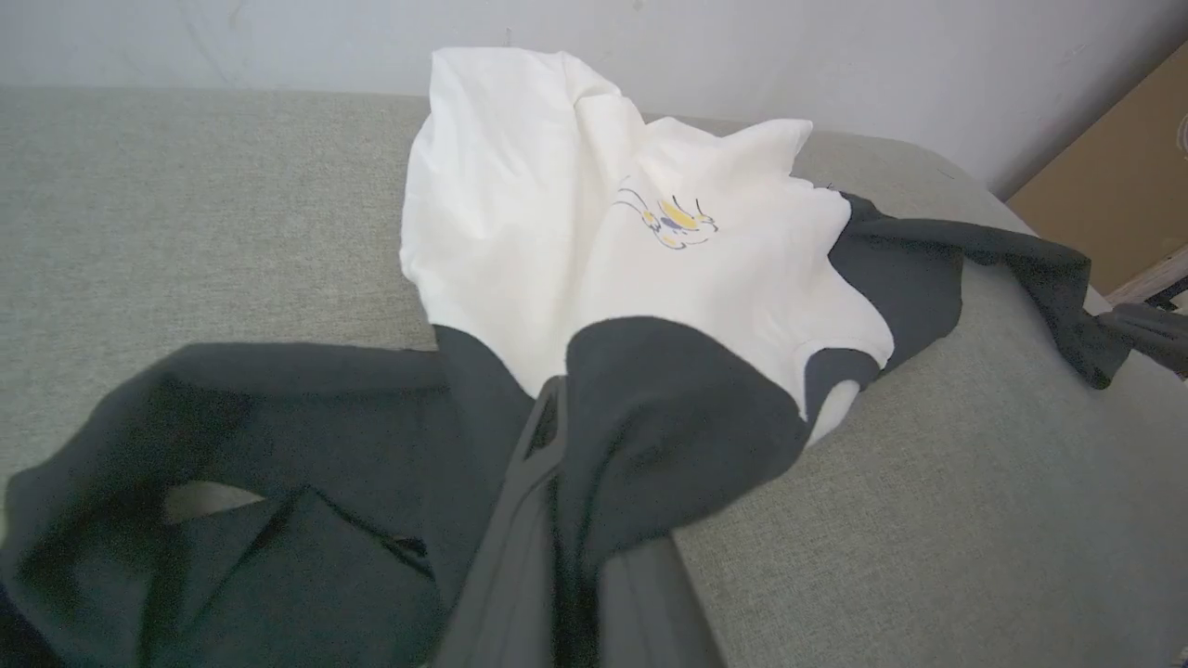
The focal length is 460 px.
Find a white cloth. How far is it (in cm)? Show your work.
Location: (534, 159)
Edge pixels: (403, 212), (830, 246)
Size in pixels = √((830 - 403)² + (246 - 212)²) = 428 px
True size ≈ 24.3 cm
Distance = focal length · true size / size in pixels = 460 · 24.3 / 428 = 26.1 cm
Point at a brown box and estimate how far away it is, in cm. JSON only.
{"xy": [1099, 205], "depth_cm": 74.0}
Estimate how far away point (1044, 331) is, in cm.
33.5
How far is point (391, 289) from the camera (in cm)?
20.2
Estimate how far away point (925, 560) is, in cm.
19.8
